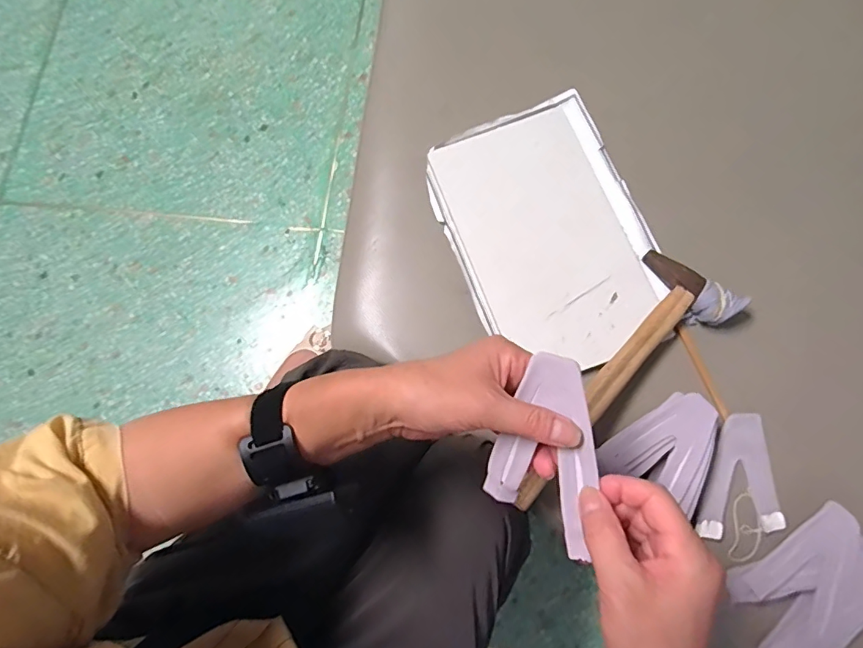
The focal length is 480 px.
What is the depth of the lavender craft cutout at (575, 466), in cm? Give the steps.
Opposite edges: (537, 352), (589, 562)
Physical size ≈ 13.6 cm
Size in the image = √((589 − 537)² + (562 − 352)²) = 216 px
Distance from the camera = focal length × physical size / size in the image = 480 × 13.6 / 216 = 30.2 cm
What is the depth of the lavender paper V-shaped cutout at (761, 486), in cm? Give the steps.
Opposite edges: (722, 425), (722, 537)
Physical size ≈ 11.0 cm
Size in the image = 537 − 425 = 112 px
Distance from the camera = focal length × physical size / size in the image = 480 × 11.0 / 112 = 47.1 cm
